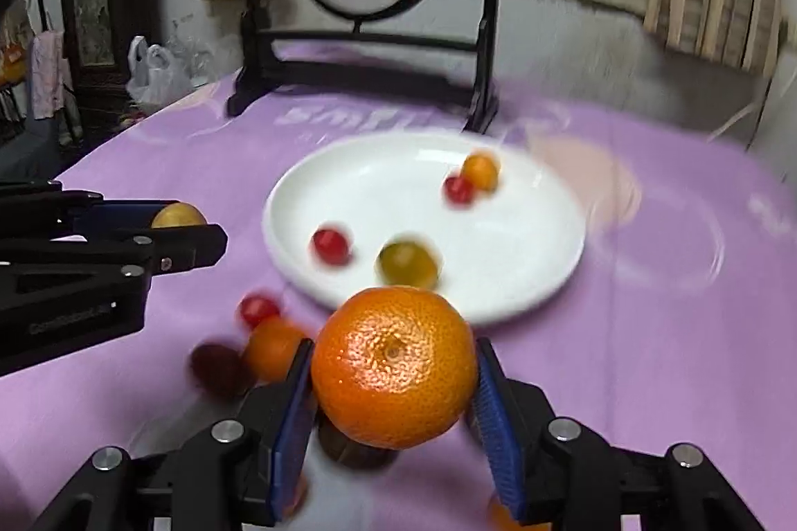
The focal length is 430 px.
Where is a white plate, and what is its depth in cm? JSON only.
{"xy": [509, 250], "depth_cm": 33.7}
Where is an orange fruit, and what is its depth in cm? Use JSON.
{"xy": [394, 359], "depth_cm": 9.6}
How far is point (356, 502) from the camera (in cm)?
19.2
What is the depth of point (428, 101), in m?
0.521
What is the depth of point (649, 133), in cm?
49.2
